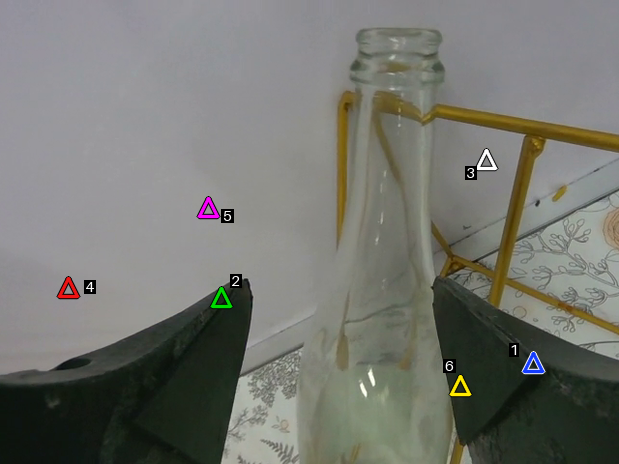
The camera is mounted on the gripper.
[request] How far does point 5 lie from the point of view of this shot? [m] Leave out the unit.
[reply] 0.219
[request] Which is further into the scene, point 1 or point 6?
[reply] point 6
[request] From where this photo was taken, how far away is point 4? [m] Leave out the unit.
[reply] 0.245
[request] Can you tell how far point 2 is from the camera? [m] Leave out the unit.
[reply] 0.125
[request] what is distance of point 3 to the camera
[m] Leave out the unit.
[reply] 0.248
